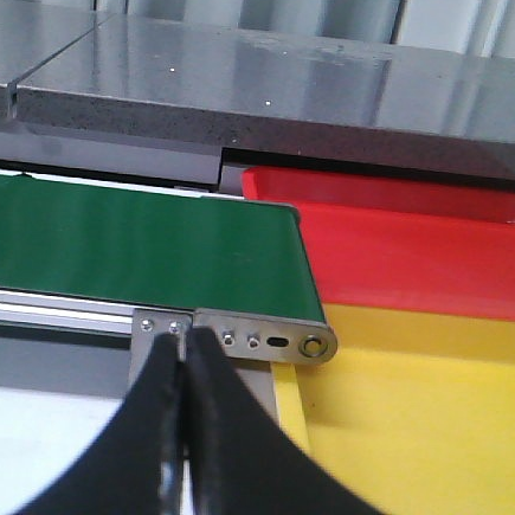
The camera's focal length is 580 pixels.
<question>Still short of the yellow plastic tray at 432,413 after the jaws advance 0.3 m straight ahead? Yes or no?</question>
<answer>no</answer>
<question>Tell me the horizontal and vertical moves to align the end effector with the yellow plastic tray. Report lengths in meters. Use a full sentence.</question>
<answer>In the plane normal to the approach direction, the tool must move to align with the yellow plastic tray by 0.151 m to the right and 0.170 m down.</answer>
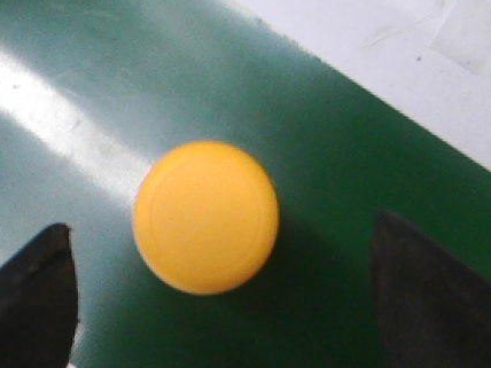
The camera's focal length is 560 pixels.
<question>Still short of the yellow domed button after the jaws advance 0.05 m straight ahead? Yes or no?</question>
<answer>no</answer>
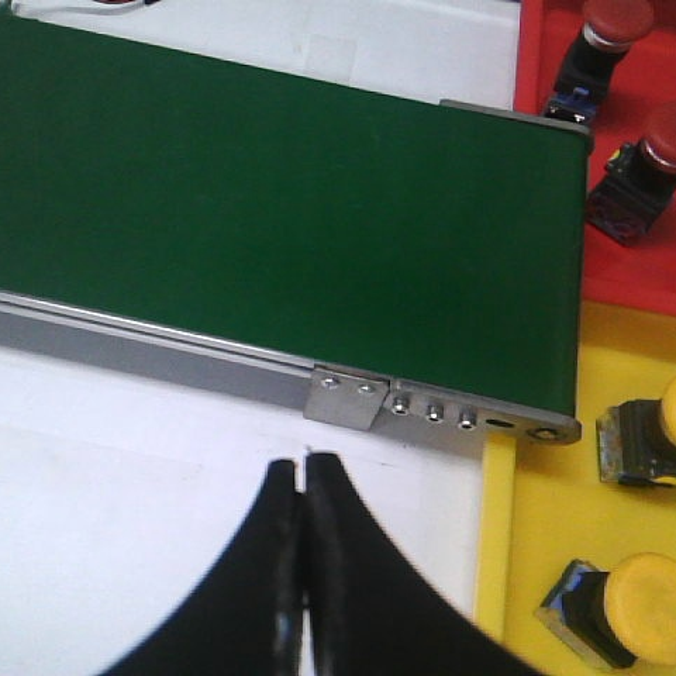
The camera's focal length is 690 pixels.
<question>Still short of the red button at 620,21 after the jaws advance 0.13 m straight ahead? Yes or no?</question>
<answer>yes</answer>
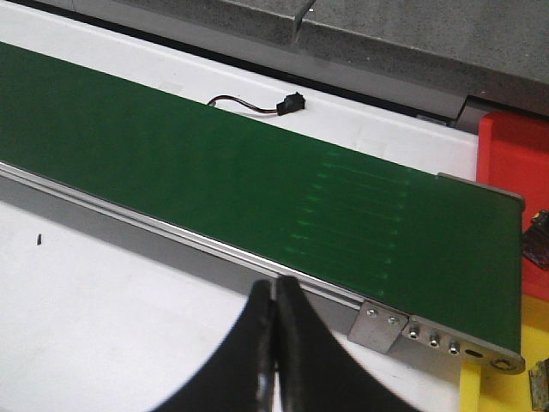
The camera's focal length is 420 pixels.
<question>Still short of the yellow plastic tray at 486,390 after the jaws advance 0.07 m straight ahead? Yes or no?</question>
<answer>yes</answer>
